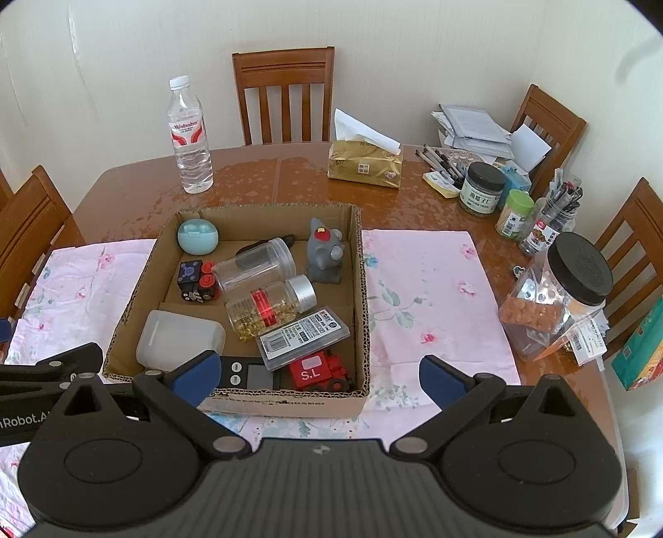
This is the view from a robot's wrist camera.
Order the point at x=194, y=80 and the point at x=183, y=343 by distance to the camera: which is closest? the point at x=183, y=343
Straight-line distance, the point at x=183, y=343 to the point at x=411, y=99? about 130.9 cm
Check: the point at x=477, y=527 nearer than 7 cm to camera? yes
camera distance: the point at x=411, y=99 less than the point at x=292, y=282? no
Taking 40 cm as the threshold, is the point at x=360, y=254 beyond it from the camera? no
